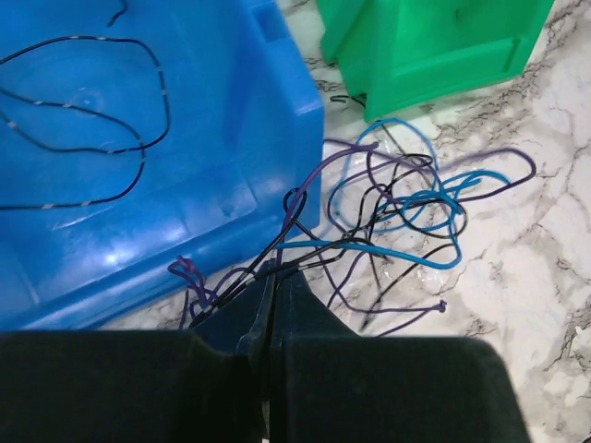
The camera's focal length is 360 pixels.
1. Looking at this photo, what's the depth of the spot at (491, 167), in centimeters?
26.5
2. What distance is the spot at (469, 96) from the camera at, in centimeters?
26.6
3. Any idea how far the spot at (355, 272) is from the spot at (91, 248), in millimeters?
152
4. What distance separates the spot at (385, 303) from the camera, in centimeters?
23.4
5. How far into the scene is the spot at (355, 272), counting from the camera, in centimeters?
23.1
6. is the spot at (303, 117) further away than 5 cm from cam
Yes.
